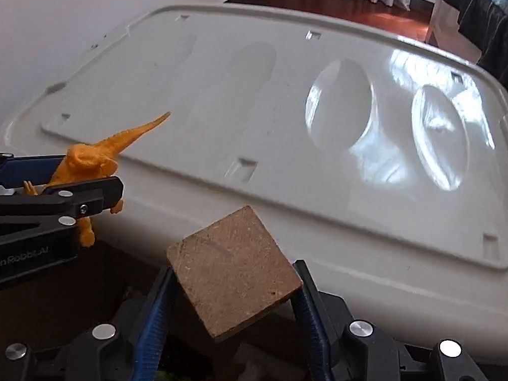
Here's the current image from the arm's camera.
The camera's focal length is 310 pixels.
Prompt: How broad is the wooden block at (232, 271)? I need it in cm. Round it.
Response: 3 centimeters.

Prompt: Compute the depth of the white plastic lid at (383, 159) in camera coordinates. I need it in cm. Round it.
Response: 25 centimeters.

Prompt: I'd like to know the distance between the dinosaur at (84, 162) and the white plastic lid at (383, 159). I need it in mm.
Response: 236 millimeters.

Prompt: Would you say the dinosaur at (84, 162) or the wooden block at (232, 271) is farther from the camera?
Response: The dinosaur.

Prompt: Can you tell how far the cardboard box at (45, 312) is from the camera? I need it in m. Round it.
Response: 0.32 meters.

